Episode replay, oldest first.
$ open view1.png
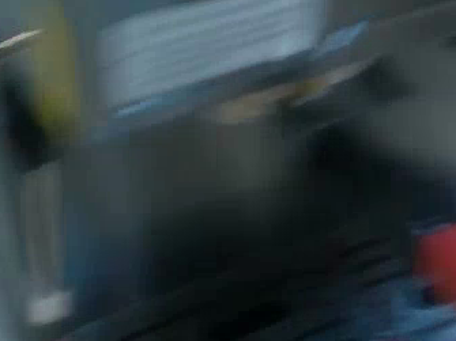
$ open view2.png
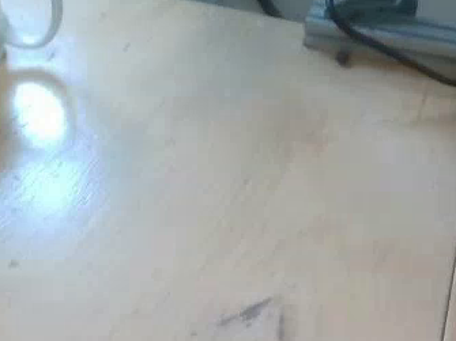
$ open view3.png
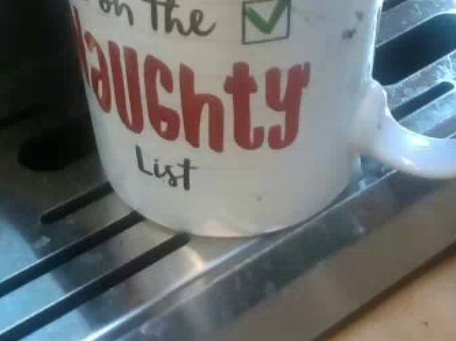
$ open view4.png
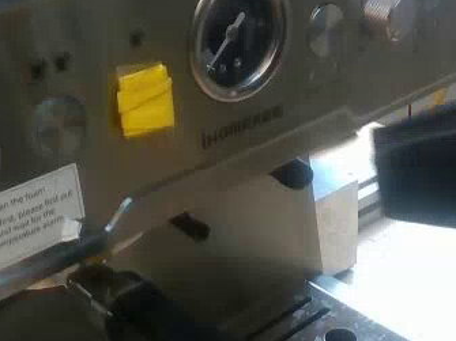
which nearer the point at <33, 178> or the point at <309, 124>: the point at <33, 178>
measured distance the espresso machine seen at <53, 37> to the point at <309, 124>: 12.3 cm
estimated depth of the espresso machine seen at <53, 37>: 23.5 cm
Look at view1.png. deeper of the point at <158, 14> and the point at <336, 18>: the point at <336, 18>
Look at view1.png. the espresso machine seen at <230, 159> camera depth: 42.2 cm
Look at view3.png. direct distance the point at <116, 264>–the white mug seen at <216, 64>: 6.6 cm
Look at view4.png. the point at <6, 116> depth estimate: 23.2 cm
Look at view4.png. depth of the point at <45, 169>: 24.7 cm
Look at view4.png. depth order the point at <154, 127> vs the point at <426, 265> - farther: the point at <426, 265>
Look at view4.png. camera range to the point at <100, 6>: 24.3 cm
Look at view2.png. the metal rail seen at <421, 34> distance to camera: 59.7 cm
